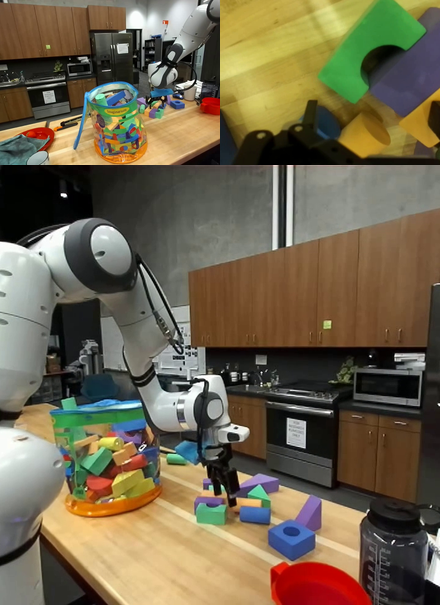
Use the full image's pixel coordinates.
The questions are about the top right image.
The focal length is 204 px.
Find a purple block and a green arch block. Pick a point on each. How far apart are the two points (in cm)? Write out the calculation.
Purple block: pixel (429, 63), depth ≈ 13.9 cm
Green arch block: pixel (372, 44), depth ≈ 14.1 cm
Gap in the image plane ≈ 4.1 cm
Depth gap = 14.1 - 13.9 = 0.2 cm
Total distance = √(gap in the image plane² + depth gap²) = √(4.1² + 0.2²) = 4.1 cm
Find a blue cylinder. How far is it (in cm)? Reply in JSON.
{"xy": [327, 124], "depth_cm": 18.9}
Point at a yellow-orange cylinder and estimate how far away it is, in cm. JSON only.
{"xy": [362, 136], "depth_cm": 17.4}
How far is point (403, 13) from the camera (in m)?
0.131
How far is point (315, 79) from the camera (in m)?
0.201
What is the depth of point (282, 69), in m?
0.200
